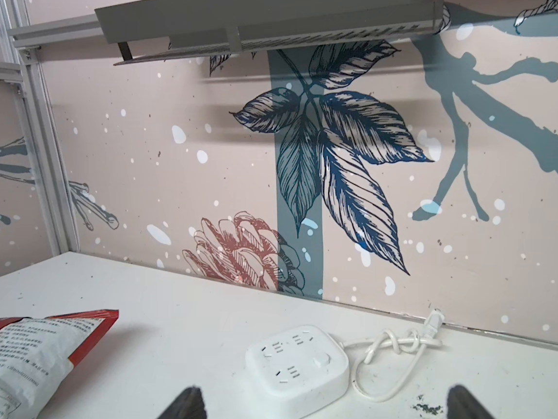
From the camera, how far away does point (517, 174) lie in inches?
14.95

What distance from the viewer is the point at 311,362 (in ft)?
1.121

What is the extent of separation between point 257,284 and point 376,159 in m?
0.310

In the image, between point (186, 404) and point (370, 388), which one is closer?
point (186, 404)

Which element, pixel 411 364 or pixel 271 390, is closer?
pixel 271 390

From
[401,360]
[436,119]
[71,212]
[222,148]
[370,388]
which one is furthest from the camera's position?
[71,212]

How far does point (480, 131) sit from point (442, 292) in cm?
22.0

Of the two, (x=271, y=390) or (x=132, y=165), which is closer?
(x=271, y=390)

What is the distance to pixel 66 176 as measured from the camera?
2.676 feet

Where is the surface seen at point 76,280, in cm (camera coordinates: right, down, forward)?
(-36.0, 12.2, 65.3)

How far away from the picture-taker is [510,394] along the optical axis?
0.306m

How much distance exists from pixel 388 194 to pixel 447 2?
241 millimetres

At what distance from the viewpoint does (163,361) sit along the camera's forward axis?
419mm

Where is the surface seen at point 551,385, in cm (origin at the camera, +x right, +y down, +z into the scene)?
(29.3, 17.7, 30.9)

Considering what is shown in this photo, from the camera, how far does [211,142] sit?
60.8 centimetres

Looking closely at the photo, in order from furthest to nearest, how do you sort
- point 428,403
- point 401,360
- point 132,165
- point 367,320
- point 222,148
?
point 132,165, point 222,148, point 367,320, point 401,360, point 428,403

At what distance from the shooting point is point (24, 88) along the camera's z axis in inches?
29.59

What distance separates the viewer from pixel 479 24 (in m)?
0.369

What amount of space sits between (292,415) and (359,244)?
265 millimetres

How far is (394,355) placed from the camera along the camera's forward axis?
1.252 feet

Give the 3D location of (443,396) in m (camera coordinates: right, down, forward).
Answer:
(0.173, 0.183, 0.317)

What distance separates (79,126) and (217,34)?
520mm

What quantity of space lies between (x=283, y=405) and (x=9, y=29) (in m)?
0.819
